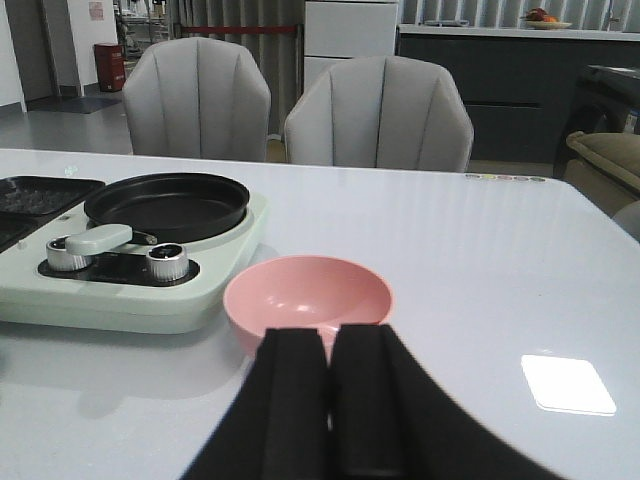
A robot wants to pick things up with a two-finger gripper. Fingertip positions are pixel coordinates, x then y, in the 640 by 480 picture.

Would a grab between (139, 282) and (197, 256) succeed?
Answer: Yes

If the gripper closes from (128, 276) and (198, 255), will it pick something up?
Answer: Yes

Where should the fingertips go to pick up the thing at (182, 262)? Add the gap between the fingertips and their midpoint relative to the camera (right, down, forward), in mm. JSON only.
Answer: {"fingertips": [[132, 272], [200, 264]], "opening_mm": 54, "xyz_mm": [-123, 33, 407]}

